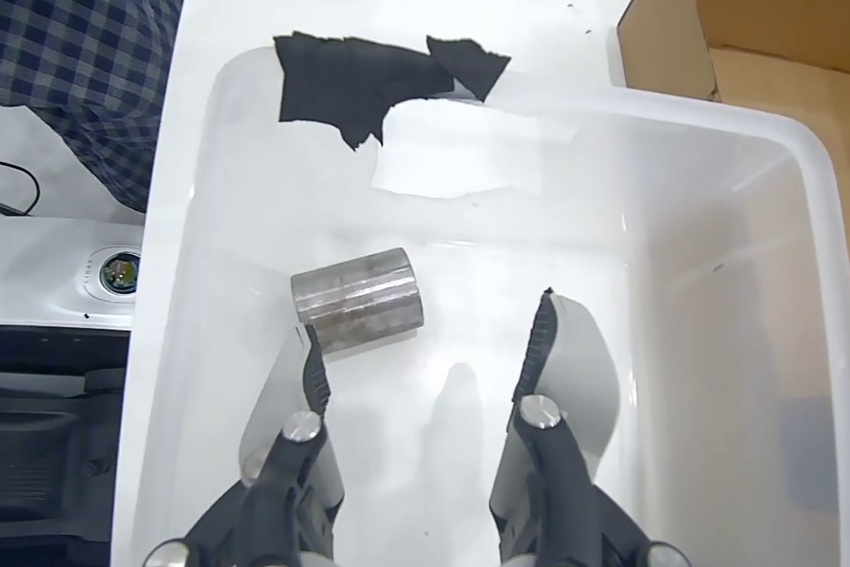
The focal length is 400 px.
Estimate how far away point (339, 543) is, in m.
0.177
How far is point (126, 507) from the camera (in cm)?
17.4
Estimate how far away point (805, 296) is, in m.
0.112
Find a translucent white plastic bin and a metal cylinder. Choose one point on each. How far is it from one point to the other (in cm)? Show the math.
Translucent white plastic bin: at (691, 222), depth ≈ 15.6 cm
Metal cylinder: at (366, 299), depth ≈ 16.9 cm
Offset across the image ≈ 13.7 cm
Depth offset = 16.9 − 15.6 = 1.3 cm
Straight-line distance = √(offset across the image² + depth offset²) = √(13.7² + 1.3²) = 13.8 cm
